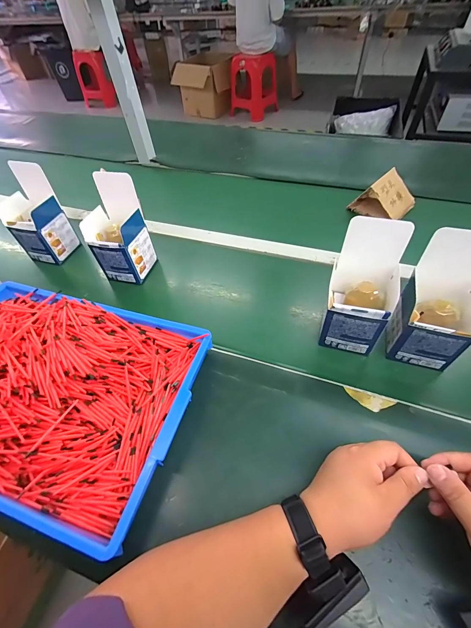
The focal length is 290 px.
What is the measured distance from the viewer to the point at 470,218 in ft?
2.628

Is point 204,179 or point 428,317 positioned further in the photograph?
point 204,179

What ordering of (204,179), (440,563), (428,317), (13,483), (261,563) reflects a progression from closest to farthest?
(261,563), (440,563), (13,483), (428,317), (204,179)

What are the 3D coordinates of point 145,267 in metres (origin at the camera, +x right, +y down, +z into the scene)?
(-0.186, -0.096, 0.598)

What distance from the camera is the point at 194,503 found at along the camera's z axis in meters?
0.355

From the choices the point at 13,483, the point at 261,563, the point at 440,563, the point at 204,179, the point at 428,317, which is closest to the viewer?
the point at 261,563

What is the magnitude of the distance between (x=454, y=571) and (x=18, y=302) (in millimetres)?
700

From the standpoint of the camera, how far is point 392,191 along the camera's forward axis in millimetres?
638

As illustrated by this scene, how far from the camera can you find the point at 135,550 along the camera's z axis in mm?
330

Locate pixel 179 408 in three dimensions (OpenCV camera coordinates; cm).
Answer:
(-7.4, 12.3, 37.9)

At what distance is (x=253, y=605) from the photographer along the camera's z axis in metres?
0.247

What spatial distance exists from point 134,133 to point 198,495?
93.3cm

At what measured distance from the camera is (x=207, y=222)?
855 millimetres

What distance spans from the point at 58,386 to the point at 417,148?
1.358 meters

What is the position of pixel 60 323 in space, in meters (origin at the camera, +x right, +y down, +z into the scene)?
(-0.273, 0.014, 0.452)

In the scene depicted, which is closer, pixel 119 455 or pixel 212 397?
pixel 119 455

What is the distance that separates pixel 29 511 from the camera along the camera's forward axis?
0.321 metres

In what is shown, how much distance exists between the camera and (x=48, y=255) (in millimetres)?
638

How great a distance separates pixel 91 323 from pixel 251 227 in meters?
0.509

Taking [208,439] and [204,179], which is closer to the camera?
[208,439]

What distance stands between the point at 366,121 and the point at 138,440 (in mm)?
2503

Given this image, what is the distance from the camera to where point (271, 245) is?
2.129ft

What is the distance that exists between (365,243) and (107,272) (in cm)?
47.7
